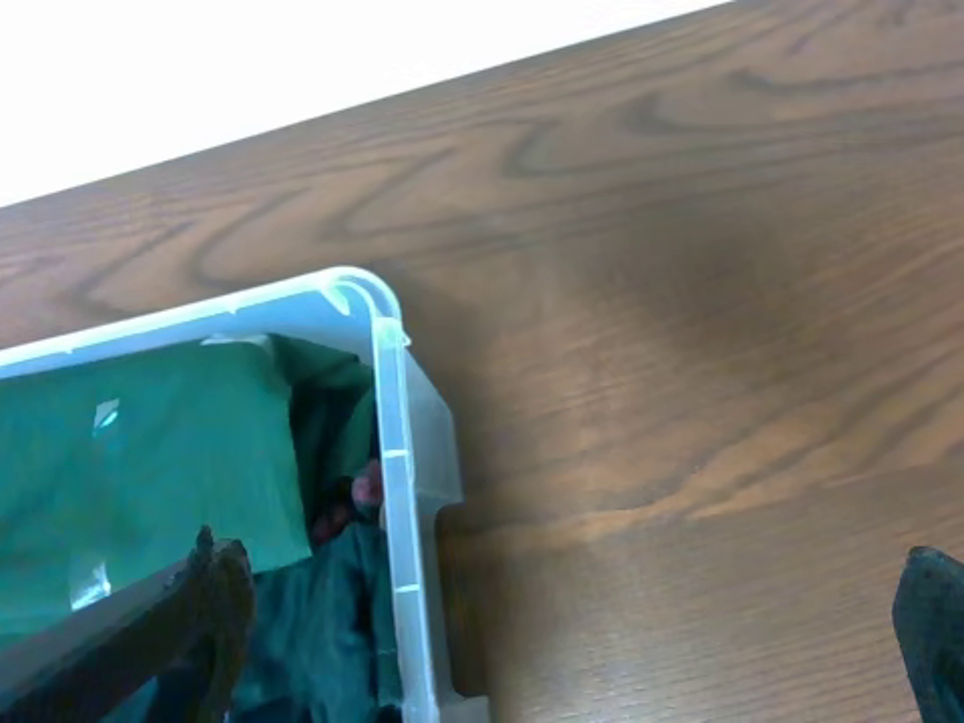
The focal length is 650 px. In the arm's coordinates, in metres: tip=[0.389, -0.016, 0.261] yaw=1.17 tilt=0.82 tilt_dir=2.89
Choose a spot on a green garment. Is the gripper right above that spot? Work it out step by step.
Green garment: at (121, 450)
Spot straight below the gripper: (657, 612)
Gap right in the picture ≈ -0.212 m
Gap up in the picture ≈ 0.060 m
Picture right, in the arm's axes = (cos(yaw), sin(yaw)) = (cos(1.17), sin(1.17)) = (0.390, 0.921)
Picture up, in the arm's axes = (-sin(yaw), cos(yaw)) = (-0.921, 0.390)
Move = gap right × picture right + gap up × picture up = -0.212 × (0.390, 0.921) + 0.060 × (-0.921, 0.390) = (-0.138, -0.172) m
Goal = tip + move = (0.389, -0.016) + (-0.138, -0.172) = (0.251, -0.188) m
Distance to move = √((-0.138)² + (-0.172)²) = 0.221 m
Lined up (within 0.02 m)? 0.221 ≥ 0.02, so no
